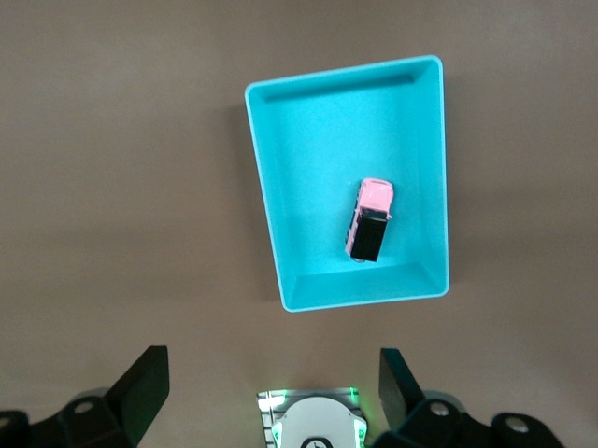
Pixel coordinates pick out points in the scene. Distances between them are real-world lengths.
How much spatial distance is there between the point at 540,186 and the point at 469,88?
0.191 meters

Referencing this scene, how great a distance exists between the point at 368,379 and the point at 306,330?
0.153m

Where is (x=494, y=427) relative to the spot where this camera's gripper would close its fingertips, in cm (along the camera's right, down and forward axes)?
(6.4, -0.4, -6.6)

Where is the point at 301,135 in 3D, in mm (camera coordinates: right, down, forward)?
(0, -137, 551)

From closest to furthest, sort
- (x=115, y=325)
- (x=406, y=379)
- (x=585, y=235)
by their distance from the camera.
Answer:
(x=406, y=379)
(x=585, y=235)
(x=115, y=325)

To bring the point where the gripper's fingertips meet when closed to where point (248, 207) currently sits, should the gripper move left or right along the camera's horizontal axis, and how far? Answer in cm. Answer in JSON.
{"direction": "left", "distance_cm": 7.5}

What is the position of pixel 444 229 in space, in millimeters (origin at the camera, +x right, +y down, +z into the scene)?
(190, 5, 478)

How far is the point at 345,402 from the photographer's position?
0.689 meters

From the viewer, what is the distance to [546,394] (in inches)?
26.10

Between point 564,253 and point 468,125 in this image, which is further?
point 564,253

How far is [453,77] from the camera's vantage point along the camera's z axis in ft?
1.697

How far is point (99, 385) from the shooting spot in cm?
70.3

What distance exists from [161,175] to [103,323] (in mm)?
309

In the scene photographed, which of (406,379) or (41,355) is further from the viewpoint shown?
(41,355)

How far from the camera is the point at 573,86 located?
0.513m

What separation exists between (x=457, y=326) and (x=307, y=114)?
44.3 cm

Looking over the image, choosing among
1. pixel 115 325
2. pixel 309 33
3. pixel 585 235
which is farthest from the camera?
pixel 115 325

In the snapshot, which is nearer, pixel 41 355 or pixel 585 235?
pixel 585 235

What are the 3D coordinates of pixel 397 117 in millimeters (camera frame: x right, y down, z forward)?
(143, -161, 534)

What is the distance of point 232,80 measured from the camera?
0.533 m

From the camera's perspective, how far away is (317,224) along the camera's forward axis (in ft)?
1.939

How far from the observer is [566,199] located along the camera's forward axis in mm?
559

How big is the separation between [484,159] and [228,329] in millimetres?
513

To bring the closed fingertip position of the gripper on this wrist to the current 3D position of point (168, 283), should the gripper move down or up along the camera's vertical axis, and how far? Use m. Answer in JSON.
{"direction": "down", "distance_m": 0.042}

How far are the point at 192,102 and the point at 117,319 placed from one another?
0.415m

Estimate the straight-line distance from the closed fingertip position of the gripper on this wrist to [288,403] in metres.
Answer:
0.601

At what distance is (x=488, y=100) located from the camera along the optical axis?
1.718 ft
